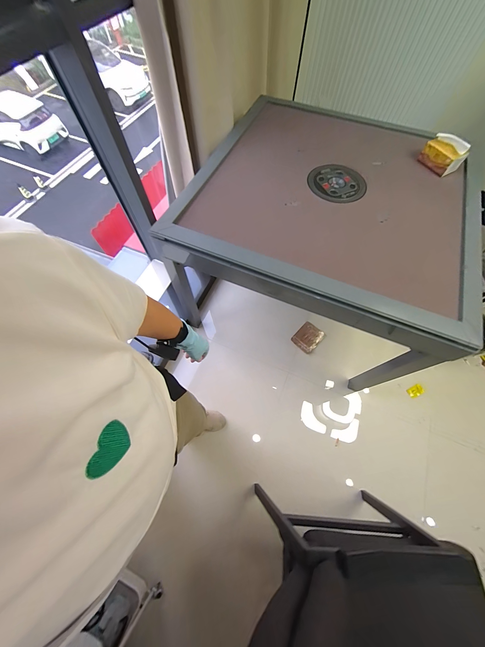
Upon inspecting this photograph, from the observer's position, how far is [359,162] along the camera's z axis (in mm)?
1013

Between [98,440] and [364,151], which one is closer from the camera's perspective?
[98,440]

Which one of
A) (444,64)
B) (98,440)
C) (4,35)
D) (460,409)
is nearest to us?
(98,440)

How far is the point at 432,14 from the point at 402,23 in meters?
0.18

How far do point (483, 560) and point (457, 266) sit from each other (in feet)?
4.38

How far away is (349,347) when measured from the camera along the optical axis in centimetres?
135.3

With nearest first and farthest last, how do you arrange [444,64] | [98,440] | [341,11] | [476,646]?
[98,440]
[476,646]
[341,11]
[444,64]

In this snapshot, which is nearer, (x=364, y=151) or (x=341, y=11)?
(x=364, y=151)

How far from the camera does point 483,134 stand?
5.298 ft

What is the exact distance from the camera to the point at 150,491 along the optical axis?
0.25 metres

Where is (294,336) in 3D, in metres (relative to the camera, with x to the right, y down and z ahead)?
(0.330, 0.083, 1.492)

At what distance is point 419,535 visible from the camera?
0.74m

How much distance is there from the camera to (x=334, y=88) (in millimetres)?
1830

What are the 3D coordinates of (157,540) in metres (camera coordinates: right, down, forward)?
(-0.408, 1.045, 1.128)

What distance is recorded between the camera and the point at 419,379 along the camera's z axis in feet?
4.61

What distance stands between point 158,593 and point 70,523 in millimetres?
1275

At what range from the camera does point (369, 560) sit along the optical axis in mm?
580

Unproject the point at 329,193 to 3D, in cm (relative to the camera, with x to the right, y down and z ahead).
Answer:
(34.7, -51.6, 93.0)

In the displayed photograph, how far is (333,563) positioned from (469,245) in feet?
3.98

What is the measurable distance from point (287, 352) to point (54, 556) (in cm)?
138.4

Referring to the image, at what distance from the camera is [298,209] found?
2.950 ft

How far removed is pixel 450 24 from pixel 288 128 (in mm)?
1633

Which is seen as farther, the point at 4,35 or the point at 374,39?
the point at 374,39
